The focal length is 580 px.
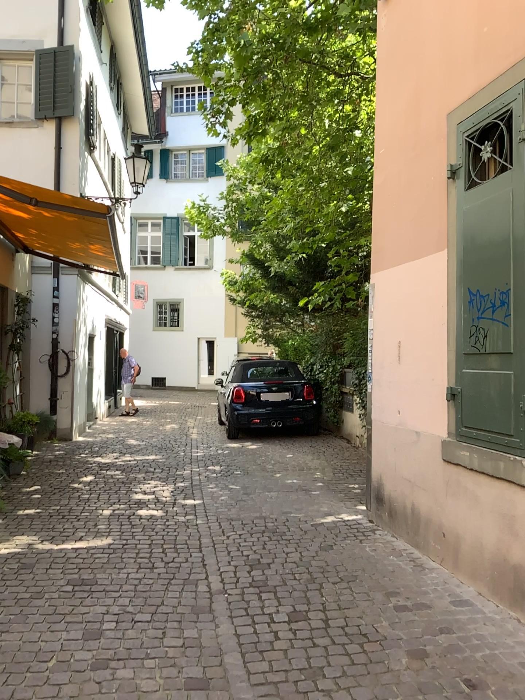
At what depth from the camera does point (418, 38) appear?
178 inches

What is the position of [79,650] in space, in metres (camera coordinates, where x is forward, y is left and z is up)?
(2.80, 0.88, -1.45)

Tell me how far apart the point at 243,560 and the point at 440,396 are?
1788 millimetres

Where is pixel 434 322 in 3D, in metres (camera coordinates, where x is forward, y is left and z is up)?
(4.13, -1.21, 0.18)

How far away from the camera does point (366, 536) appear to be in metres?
4.61

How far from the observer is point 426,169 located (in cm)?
429

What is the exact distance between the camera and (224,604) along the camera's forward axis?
133 inches

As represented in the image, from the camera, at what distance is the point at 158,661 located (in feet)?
9.00

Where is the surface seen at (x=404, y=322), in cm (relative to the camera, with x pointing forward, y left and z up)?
(462, -112, 20)

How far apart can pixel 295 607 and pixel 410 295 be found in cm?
242

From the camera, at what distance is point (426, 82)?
170 inches

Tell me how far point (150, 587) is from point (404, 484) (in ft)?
6.82

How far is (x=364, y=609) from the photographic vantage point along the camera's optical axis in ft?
10.9

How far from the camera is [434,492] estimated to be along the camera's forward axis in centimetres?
409

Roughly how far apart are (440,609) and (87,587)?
2.07 m

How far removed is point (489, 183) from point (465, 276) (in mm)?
572

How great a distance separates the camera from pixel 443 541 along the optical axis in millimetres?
3947

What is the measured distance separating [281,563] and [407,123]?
3.46m
